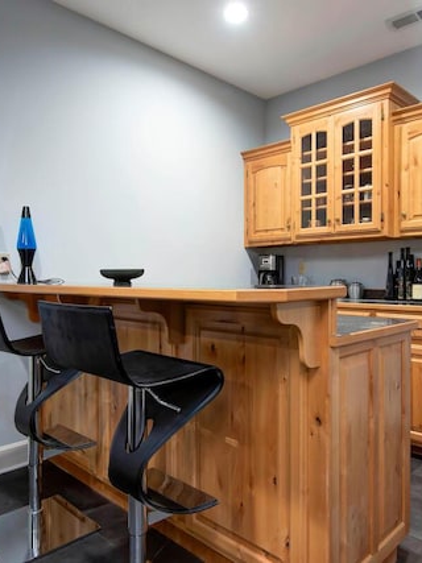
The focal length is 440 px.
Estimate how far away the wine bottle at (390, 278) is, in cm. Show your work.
Edges: (389, 251), (391, 300)
Actual size ~ 37.7 cm
Apparent size = sqrt((391 - 389)**2 + (300 - 251)**2) = 49 px
Depth = focal length * actual size / apparent size = 440 * 37.7 / 49 = 338.5 cm
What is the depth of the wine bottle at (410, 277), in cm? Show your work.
Edges: (409, 249), (408, 300)
Actual size ~ 37.8 cm
Apparent size = sqrt((409 - 408)**2 + (300 - 249)**2) = 51 px
Depth = focal length * actual size / apparent size = 440 * 37.8 / 51 = 326.1 cm
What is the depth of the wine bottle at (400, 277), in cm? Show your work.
Edges: (401, 247), (400, 300)
Actual size ~ 39.8 cm
Apparent size = sqrt((401 - 400)**2 + (300 - 247)**2) = 53 px
Depth = focal length * actual size / apparent size = 440 * 39.8 / 53 = 330.4 cm
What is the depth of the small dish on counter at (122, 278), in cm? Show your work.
Edges: (99, 273), (144, 273)
Actual size ~ 19.2 cm
Apparent size = 144 - 99 = 45 px
Depth = focal length * actual size / apparent size = 440 * 19.2 / 45 = 187.7 cm
